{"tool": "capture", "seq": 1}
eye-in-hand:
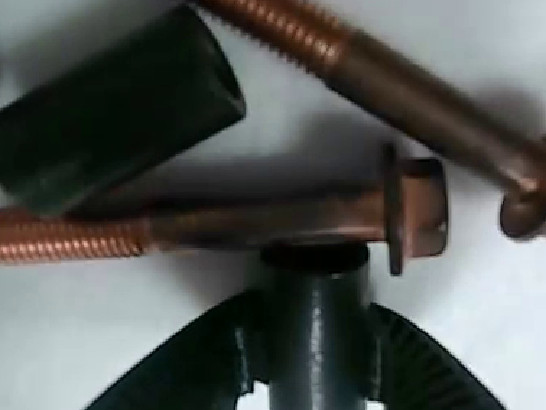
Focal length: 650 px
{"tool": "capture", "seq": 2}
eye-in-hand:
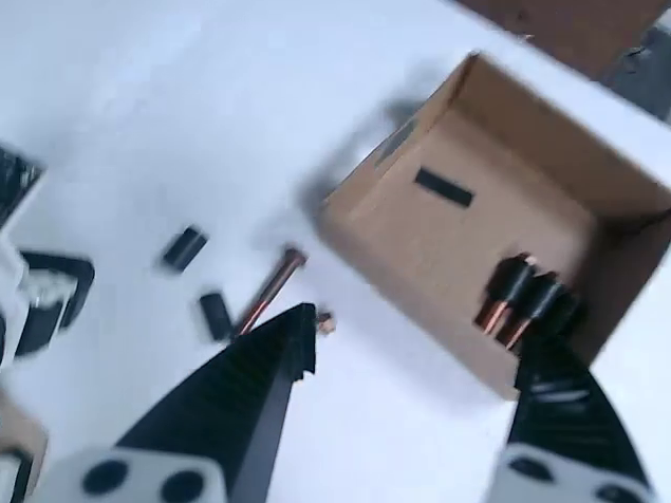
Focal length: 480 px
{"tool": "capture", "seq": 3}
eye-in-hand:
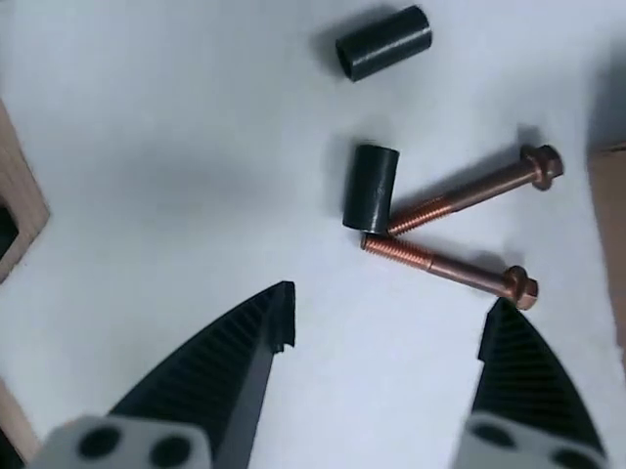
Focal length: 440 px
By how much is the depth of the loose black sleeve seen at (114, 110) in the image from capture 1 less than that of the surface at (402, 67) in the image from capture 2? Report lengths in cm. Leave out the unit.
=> 34.6
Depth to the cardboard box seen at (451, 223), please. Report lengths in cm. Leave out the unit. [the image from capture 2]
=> 38.5
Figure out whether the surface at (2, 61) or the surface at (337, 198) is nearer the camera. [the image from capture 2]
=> surface at (337, 198)
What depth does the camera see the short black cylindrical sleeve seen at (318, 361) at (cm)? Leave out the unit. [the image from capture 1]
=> 10.3
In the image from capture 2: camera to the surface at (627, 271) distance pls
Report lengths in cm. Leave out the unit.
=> 33.7
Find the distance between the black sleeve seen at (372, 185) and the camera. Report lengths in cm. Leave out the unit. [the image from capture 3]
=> 17.0
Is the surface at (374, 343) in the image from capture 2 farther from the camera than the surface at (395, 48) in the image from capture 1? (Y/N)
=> Y
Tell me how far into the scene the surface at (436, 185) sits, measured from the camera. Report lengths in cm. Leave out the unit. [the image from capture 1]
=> 9.6
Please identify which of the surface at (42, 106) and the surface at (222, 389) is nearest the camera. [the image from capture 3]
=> surface at (222, 389)
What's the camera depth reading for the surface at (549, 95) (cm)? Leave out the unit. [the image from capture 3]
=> 18.5
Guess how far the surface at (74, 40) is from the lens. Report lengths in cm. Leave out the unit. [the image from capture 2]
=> 40.3
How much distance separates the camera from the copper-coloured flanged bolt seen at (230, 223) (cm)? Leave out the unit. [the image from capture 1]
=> 10.4
